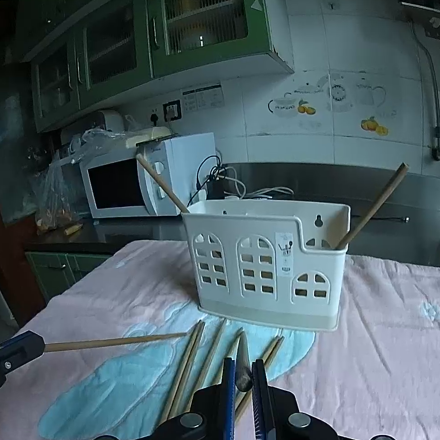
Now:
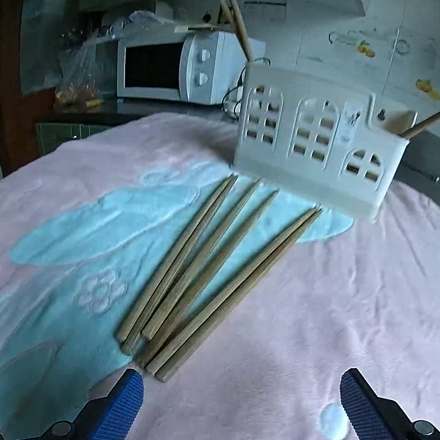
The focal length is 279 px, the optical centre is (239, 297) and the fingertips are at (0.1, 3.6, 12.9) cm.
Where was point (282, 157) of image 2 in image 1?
[238, 296]
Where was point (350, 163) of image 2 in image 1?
[298, 288]
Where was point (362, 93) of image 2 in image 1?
[288, 220]
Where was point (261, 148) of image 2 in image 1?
[218, 290]
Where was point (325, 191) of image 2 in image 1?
[283, 317]
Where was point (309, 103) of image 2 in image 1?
[245, 244]
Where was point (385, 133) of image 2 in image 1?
[321, 251]
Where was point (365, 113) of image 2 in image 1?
[297, 239]
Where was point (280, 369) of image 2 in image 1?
out of view
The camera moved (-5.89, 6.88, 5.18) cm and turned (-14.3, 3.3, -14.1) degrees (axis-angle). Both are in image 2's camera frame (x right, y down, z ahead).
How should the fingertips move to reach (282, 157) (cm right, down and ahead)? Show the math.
Match in image 1: (238, 296)
Lens distortion: too large to triangulate
Depth ≈ 28.5 cm
Right of the camera ≈ 4.8 cm
Down from the camera ≈ -15.9 cm
From the fingertips = (right, down, depth) − fingertips = (4.8, -15.9, 28.5) − (0.1, 3.6, 12.9) = (4.7, -19.5, 15.6) cm
If I closed now, would that point be between the fingertips? no
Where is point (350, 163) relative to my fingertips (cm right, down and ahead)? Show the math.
Match in image 1: (298, 288)
Lens distortion: too large to triangulate
Depth ≈ 25.3 cm
Right of the camera ≈ 11.8 cm
Down from the camera ≈ -14.1 cm
From the fingertips = (right, down, depth) − fingertips = (11.8, -14.1, 25.3) − (0.1, 3.6, 12.9) = (11.7, -17.7, 12.4) cm
If I closed now, would that point be between the fingertips? no
